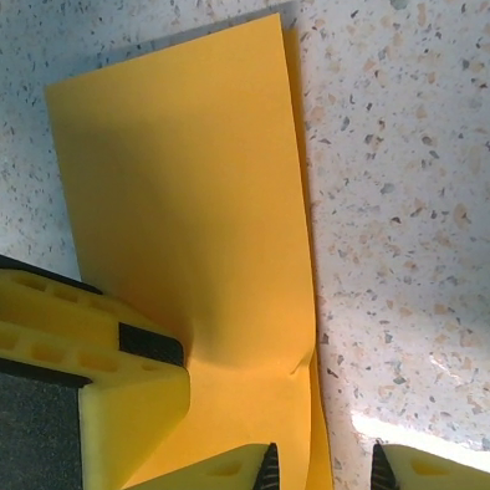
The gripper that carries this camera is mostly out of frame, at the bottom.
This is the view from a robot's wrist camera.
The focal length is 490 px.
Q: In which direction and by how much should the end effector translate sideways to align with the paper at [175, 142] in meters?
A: 0.047m to the left.
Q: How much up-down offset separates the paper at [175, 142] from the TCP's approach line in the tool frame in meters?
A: 0.045m up.
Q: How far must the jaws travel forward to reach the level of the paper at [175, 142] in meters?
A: Approximately 0.091m.
